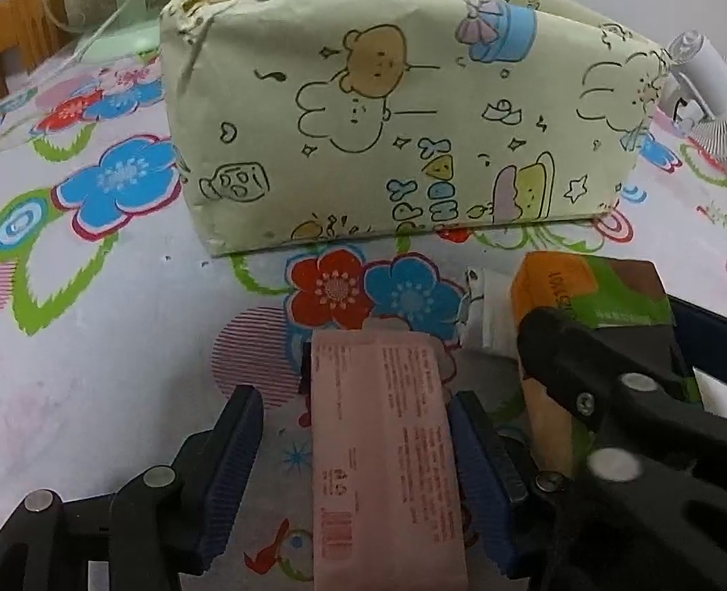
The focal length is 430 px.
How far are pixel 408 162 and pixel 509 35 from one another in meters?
0.057

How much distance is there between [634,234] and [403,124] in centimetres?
15.1

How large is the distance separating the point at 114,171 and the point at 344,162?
0.487 feet

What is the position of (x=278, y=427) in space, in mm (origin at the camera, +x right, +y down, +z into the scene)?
(-25, 40, 122)

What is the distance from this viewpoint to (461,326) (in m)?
0.148

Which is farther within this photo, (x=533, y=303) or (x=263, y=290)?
(x=263, y=290)

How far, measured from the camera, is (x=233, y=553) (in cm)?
9.7

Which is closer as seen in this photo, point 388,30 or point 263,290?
point 388,30

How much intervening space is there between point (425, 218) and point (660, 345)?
10.1 centimetres

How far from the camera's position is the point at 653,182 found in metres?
0.236

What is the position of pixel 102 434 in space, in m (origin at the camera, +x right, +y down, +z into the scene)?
(-0.083, 0.045, 0.113)

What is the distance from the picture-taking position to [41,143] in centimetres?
22.4

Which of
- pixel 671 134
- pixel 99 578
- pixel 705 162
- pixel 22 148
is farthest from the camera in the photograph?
pixel 671 134

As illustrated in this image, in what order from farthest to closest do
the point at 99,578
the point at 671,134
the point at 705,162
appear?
1. the point at 671,134
2. the point at 705,162
3. the point at 99,578

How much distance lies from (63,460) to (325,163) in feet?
0.431

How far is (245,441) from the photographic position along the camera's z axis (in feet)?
0.331

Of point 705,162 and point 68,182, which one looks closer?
point 68,182

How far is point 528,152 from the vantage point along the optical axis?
149 millimetres

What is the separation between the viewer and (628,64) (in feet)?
0.400

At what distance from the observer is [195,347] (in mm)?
138

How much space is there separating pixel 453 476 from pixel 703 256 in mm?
206

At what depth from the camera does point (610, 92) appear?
0.132m

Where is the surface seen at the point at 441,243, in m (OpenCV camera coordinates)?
(0.033, -0.022, 0.177)
